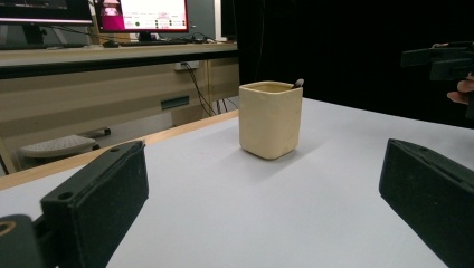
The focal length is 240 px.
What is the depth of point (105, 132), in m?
2.02
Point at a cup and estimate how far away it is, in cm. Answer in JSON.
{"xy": [271, 118], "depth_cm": 35.1}
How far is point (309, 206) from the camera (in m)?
0.28
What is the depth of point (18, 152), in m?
1.56
